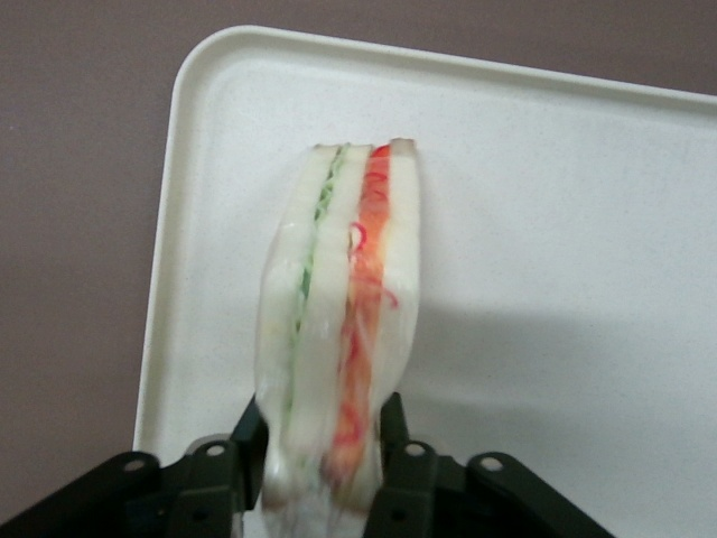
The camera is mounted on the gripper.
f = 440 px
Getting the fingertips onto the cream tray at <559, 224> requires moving 10.5 cm right, 6.8 cm up and 5.1 cm forward.
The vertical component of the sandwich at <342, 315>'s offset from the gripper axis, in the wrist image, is 4.6 cm up.
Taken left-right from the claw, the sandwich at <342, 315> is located 0.6 cm right.
